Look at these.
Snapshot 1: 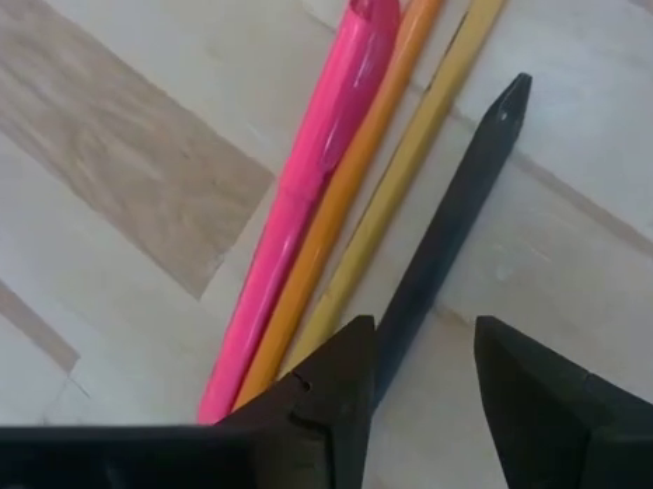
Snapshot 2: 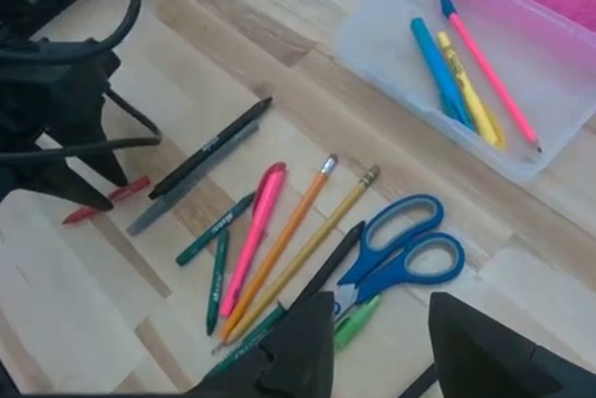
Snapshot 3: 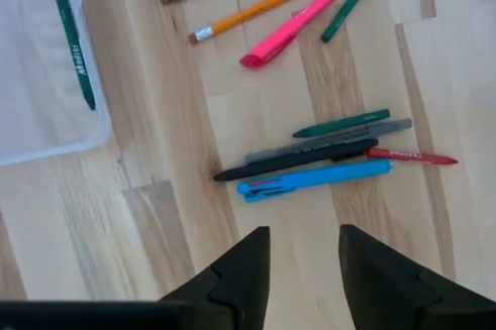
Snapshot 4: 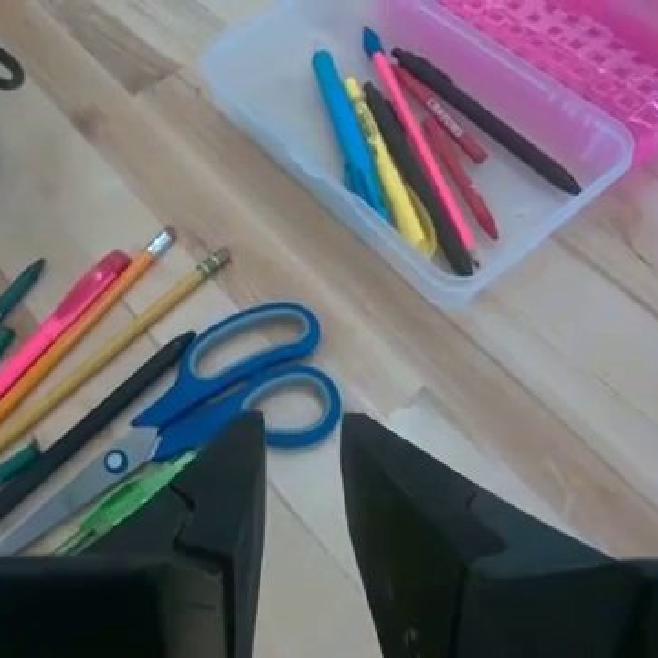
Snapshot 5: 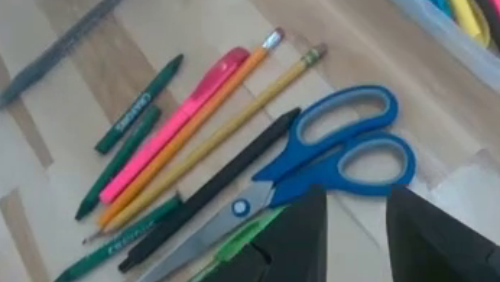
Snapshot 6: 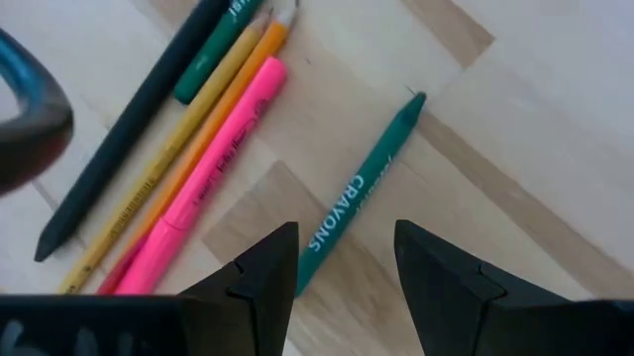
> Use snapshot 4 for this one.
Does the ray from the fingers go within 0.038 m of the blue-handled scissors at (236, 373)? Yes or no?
no
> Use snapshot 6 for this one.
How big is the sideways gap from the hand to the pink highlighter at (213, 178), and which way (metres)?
Maybe 0.05 m to the left.
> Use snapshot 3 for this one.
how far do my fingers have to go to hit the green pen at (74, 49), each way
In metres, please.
Estimate: 0.16 m to the left, 0.07 m up and 0.16 m forward.
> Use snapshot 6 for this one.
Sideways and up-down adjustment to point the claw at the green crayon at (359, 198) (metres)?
Shift 0.00 m to the right and 0.01 m up.
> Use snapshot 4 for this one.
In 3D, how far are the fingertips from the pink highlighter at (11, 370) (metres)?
0.23 m in a straight line.
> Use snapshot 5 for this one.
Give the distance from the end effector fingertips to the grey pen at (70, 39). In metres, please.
Around 0.33 m, I'd say.
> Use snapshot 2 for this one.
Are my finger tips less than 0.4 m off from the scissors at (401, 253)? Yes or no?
yes
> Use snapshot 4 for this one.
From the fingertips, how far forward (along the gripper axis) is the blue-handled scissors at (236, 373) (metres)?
The blue-handled scissors at (236, 373) is 0.16 m ahead.
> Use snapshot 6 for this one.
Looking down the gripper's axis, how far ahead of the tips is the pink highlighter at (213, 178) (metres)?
Close to 0.02 m.
